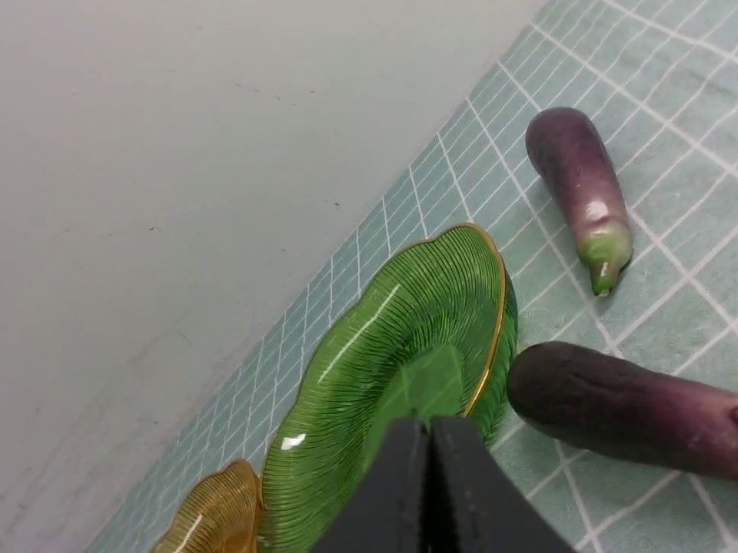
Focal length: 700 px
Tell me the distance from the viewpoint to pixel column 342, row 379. 54.7 centimeters.
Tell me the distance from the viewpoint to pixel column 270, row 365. 81.0 centimeters.
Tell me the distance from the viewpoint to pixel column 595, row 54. 55.0 centimeters.
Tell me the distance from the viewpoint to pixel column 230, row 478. 59.6 centimeters.
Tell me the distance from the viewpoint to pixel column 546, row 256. 43.8 centimeters.
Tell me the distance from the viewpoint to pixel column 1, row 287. 87.3 centimeters.
